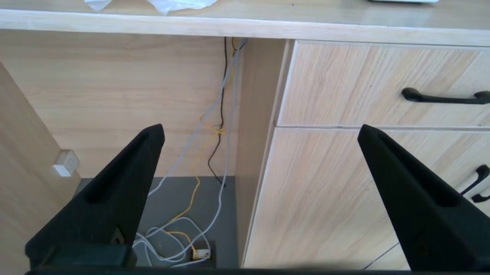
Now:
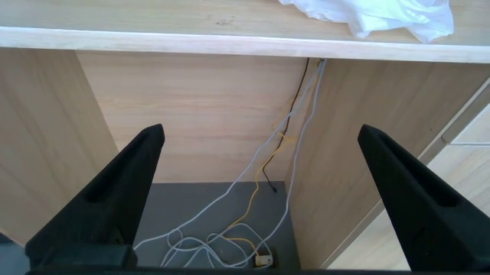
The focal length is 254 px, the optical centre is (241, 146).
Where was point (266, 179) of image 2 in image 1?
[213, 174]
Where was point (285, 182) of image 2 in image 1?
[235, 177]
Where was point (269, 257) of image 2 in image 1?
[208, 250]
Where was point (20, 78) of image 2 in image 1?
out of view
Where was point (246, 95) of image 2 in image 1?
[171, 87]
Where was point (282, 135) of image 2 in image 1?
[219, 129]
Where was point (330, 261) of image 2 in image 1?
[245, 255]
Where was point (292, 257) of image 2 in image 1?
[231, 252]
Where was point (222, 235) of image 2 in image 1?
[163, 229]
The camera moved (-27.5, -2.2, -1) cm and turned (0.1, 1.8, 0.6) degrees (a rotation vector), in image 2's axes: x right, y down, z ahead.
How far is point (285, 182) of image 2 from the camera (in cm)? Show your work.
Match in image 1: (235, 177)
Lens distortion: small
Without the rotation = (235, 177) rotated by (-0.1, -1.8, -0.6) degrees = (227, 178)
Shift in x = 227 - 285 = -58 px
Pixels from centre = 227 - 241 = -14 px
Depth = (focal length * move right - pixels from centre * move ahead) / shift = (254 * (-27.5) - (-14) * (-1)) / (-58) = (-6985 - 14) / (-58) = -6999 / (-58) = 120.7 cm
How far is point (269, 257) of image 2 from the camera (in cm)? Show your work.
Match in image 1: (208, 250)
Lens distortion: small
Without the rotation = (208, 250) rotated by (-0.1, -1.8, -0.6) degrees = (201, 251)
Shift in x = 201 - 269 = -68 px
Pixels from centre = 201 - 241 = -40 px
Depth = (focal length * move right - pixels from centre * move ahead) / shift = (254 * (-27.5) - (-40) * (-1)) / (-68) = (-6985 - 40) / (-68) = -7025 / (-68) = 103.3 cm
